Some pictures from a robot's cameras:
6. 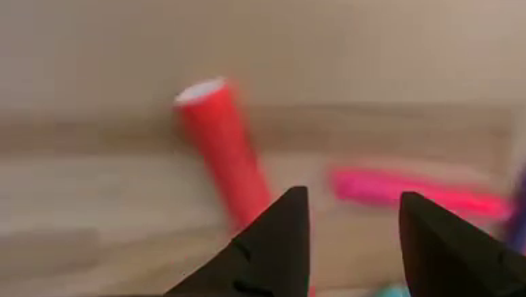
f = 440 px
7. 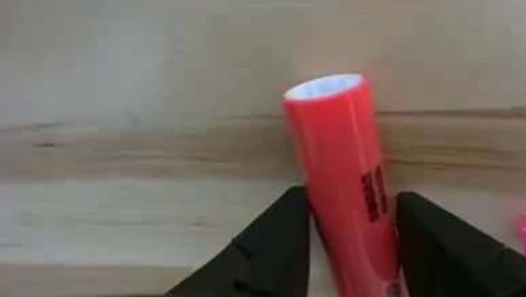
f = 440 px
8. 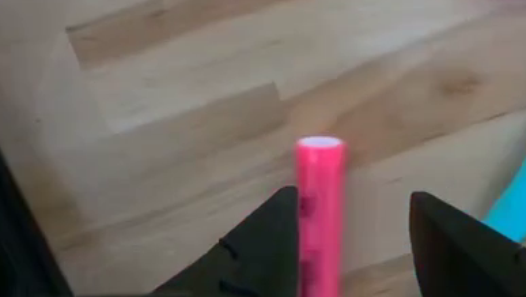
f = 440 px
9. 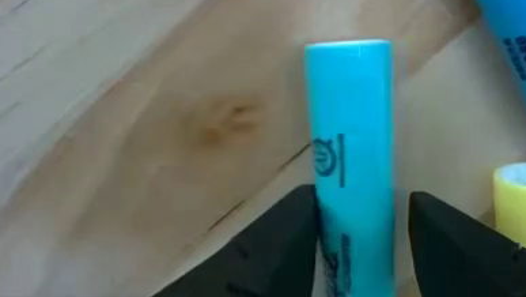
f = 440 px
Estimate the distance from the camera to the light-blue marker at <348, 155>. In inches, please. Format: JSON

{"value_in": 3.5}

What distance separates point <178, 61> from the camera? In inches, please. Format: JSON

{"value_in": 3.8}

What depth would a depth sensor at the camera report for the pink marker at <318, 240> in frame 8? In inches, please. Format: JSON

{"value_in": 6.8}

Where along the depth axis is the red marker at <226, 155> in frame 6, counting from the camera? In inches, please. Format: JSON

{"value_in": 6.1}

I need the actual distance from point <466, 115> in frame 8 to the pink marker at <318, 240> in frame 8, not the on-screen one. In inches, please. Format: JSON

{"value_in": 3.0}

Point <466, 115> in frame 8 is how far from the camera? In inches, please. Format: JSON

{"value_in": 6.5}

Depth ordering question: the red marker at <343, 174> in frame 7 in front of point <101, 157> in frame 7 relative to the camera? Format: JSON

{"value": true}

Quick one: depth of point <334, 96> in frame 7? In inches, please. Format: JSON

{"value_in": 3.4}

